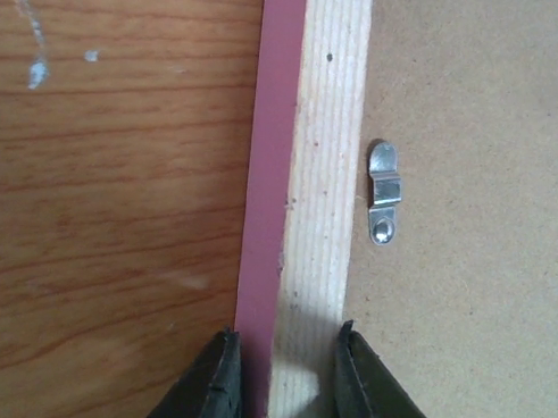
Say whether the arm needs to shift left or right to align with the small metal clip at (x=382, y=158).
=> right
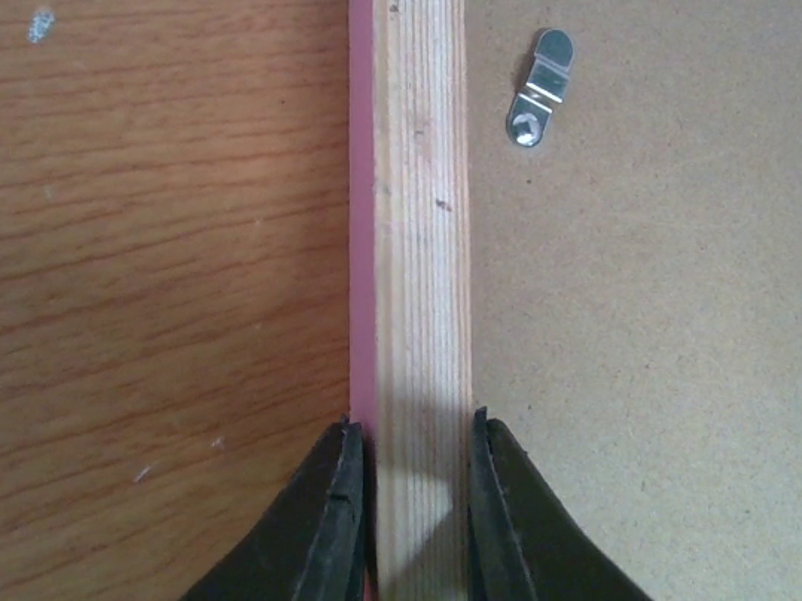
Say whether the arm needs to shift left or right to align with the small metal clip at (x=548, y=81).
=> right
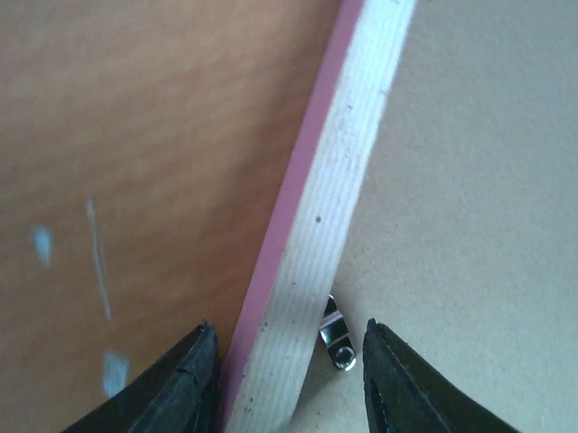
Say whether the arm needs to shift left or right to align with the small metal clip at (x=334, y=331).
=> right
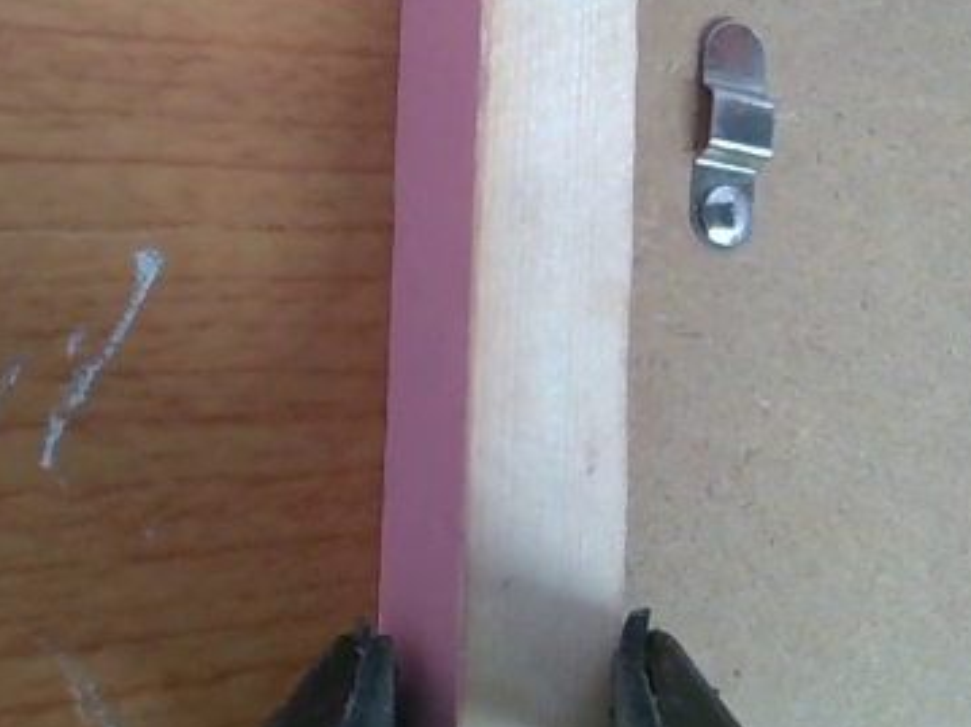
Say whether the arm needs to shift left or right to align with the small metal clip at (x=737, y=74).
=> right
